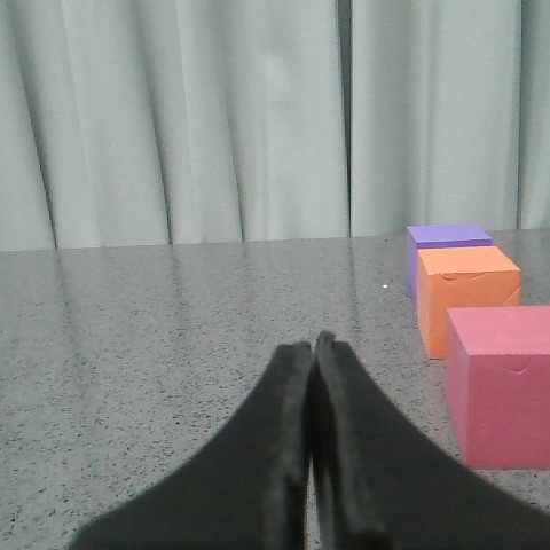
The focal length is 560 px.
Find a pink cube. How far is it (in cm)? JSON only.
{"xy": [525, 369], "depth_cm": 25.9}
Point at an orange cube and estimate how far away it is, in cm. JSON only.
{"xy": [474, 275], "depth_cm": 37.2}
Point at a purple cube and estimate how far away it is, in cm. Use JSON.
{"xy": [452, 235], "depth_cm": 47.5}
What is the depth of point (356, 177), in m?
0.71
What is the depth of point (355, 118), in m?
0.70
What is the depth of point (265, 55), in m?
0.69
